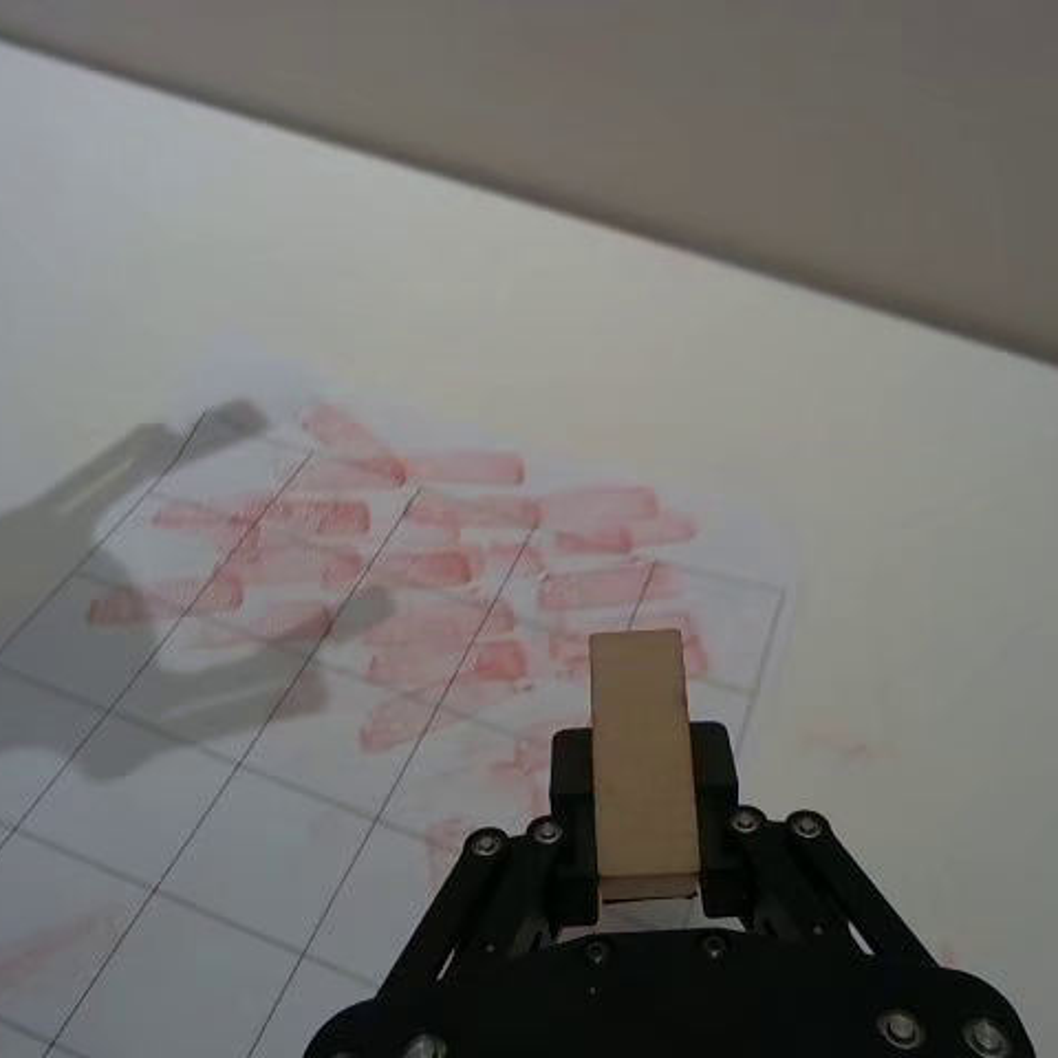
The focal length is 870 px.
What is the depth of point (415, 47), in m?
0.37
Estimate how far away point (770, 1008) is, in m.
0.10
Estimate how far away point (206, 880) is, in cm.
22.6
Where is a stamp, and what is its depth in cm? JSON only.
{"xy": [642, 752], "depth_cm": 15.5}
